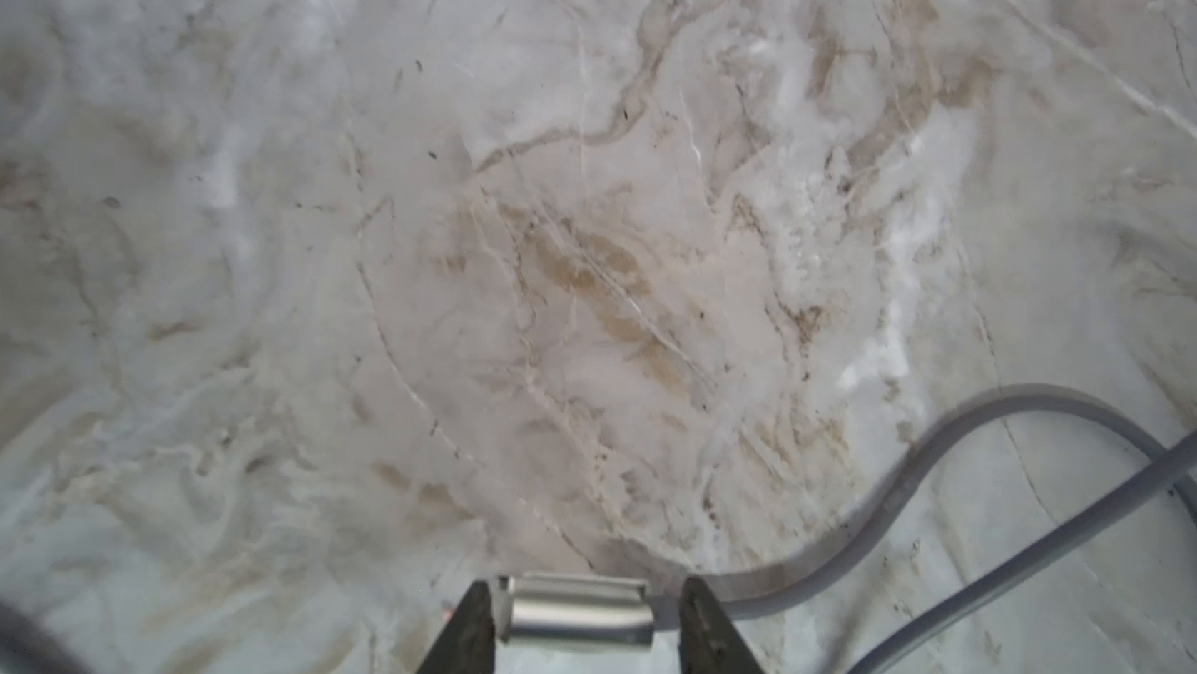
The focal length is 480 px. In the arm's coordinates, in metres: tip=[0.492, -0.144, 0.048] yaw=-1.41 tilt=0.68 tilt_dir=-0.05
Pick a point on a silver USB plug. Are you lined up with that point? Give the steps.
Silver USB plug: at (580, 617)
Where the gripper would land, going straight down: (585, 605)
Error right in the image ~ -0.002 m
Error up in the image ~ 0.000 m
Image right, in the arm's axes = (cos(yaw), sin(yaw)) = (cos(-1.41), sin(-1.41)) = (0.160, -0.987)
Image up, in the arm's axes = (-sin(yaw), cos(yaw)) = (0.987, 0.160)
Move = error right * image right + error up * image up = -0.002 * (0.160, -0.987) + 0.000 * (0.987, 0.160) = (0.000, 0.002) m
Goal = tip + move = (0.492, -0.144) + (0.000, 0.002) = (0.492, -0.142) m
Length of the move = sqrt(0.000**2 + 0.002**2) = 0.002 m
Lined up (within 0.02 m)? 0.002 < 0.02, so yes
